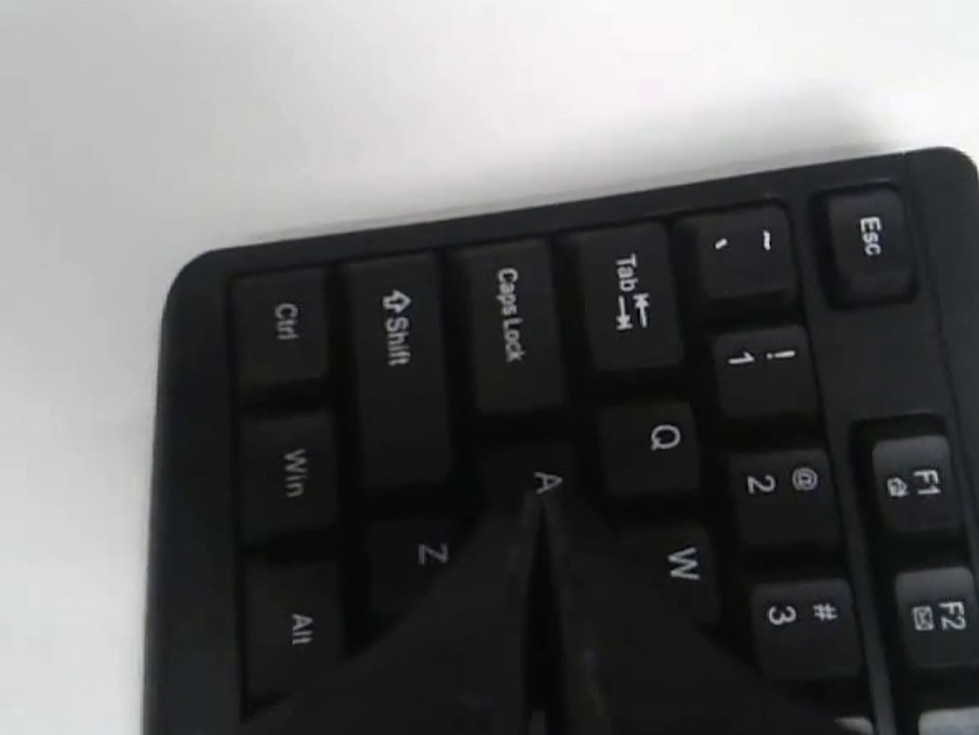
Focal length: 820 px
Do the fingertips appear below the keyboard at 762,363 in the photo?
Yes.
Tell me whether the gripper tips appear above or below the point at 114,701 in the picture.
In the picture, the gripper tips are above the point at 114,701.
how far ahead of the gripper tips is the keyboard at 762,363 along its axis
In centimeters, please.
Estimated 1.7 cm.
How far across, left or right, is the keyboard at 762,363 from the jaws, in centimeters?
Roughly 3.4 cm right.
